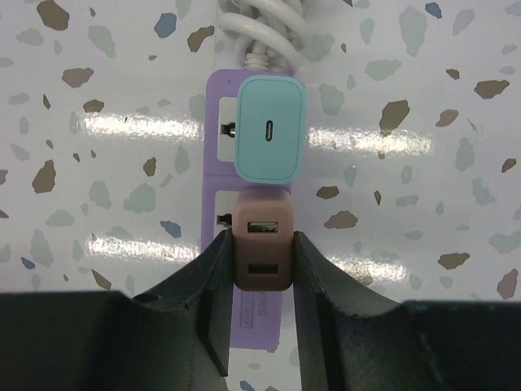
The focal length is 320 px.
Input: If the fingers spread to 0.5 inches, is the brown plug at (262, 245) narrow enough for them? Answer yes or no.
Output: no
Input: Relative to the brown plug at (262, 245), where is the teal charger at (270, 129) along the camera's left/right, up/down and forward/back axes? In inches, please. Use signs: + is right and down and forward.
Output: [0.1, -1.8, -0.2]
